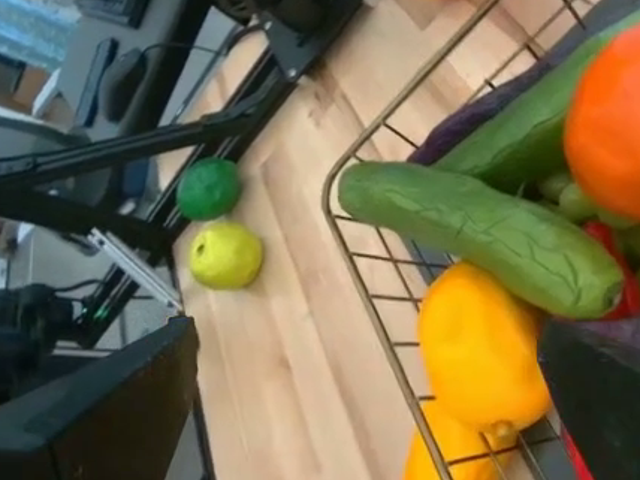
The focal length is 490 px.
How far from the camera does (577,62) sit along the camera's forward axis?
0.642 feet

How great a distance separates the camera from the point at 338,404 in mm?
404

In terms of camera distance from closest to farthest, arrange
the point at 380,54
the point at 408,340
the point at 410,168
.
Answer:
the point at 410,168, the point at 408,340, the point at 380,54

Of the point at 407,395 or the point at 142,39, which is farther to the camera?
the point at 142,39

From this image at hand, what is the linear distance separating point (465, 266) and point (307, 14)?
39.0cm

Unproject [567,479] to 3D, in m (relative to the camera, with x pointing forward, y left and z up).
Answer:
(0.269, -0.142, -0.137)

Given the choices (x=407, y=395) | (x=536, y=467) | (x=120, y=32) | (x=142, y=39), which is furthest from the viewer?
(x=120, y=32)

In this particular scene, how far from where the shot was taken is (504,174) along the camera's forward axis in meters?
0.228

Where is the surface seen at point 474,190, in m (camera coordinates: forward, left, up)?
(0.206, -0.066, 0.021)

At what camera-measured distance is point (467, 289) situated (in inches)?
8.01

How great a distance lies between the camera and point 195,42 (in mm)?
763

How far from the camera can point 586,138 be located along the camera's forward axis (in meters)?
0.154

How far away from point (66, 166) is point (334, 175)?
15.61 inches

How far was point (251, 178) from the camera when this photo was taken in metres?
0.584

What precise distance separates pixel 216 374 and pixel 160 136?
0.920 feet

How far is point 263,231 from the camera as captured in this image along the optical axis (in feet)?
1.781

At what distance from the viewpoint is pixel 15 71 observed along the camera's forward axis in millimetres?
4452

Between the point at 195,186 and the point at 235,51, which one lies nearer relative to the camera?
the point at 195,186

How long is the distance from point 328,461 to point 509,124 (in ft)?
1.001

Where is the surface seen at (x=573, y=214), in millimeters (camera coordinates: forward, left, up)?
(204, -108, 11)

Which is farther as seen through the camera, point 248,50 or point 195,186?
point 248,50

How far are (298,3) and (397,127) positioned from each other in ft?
0.583

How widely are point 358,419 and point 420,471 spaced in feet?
0.362
